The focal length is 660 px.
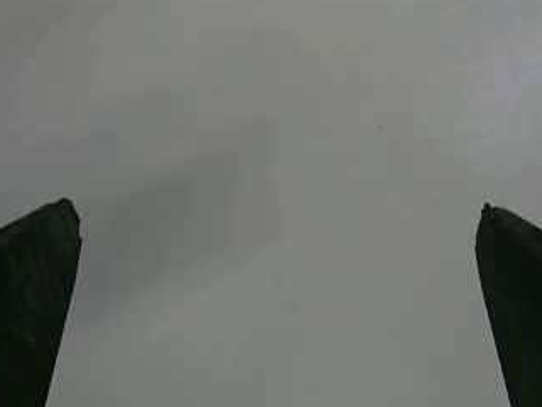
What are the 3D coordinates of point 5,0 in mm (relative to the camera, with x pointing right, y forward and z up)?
(-109, 270, 83)

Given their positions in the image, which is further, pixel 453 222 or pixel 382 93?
pixel 453 222

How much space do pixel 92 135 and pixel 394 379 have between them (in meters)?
0.202

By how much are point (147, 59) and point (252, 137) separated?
5.8 cm

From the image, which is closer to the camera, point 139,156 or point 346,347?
point 139,156

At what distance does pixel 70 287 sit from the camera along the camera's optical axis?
0.148m

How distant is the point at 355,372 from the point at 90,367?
0.135 metres

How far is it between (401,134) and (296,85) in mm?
55

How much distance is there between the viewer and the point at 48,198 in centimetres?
30.7

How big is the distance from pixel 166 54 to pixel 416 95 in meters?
0.115

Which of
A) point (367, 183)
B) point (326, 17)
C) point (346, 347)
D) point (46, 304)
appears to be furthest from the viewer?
point (346, 347)

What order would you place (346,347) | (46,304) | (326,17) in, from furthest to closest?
(346,347) → (326,17) → (46,304)

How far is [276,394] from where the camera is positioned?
0.358m

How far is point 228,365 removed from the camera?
349 mm

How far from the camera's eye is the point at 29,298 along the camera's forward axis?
124mm

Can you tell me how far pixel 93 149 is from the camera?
300 millimetres

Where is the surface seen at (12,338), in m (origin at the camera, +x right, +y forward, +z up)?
(-0.044, 0.118, -0.023)

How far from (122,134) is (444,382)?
216mm

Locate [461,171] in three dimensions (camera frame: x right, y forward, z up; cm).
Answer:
(9.3, 31.8, 1.6)

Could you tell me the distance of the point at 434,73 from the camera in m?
0.298

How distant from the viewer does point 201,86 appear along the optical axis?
29.3 cm

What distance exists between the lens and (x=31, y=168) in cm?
30.1

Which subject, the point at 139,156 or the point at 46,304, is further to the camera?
the point at 139,156
